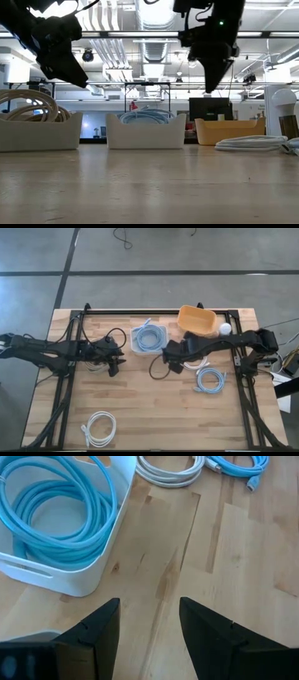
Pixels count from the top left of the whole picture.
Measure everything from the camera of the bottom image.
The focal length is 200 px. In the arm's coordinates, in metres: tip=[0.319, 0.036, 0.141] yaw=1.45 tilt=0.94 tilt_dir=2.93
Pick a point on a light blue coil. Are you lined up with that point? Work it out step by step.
Light blue coil: pixel (49, 509)
Spot straight below the gripper: (127, 654)
Error right in the image ≈ -0.123 m
Error up in the image ≈ 0.200 m
Image right, in the arm's axes = (cos(yaw), sin(yaw)) = (cos(1.45), sin(1.45)) = (0.121, 0.993)
Image up, in the arm's axes = (-sin(yaw), cos(yaw)) = (-0.993, 0.121)
Move = error right × image right + error up × image up = -0.123 × (0.121, 0.993) + 0.200 × (-0.993, 0.121) = (-0.213, -0.098) m
New position = tip + move = (0.319, 0.036) + (-0.213, -0.098) = (0.106, -0.062) m
Length of the move = √((-0.213)² + (-0.098)²) = 0.234 m
Lined up (within 0.02 m)? 0.234 ≥ 0.02, so no
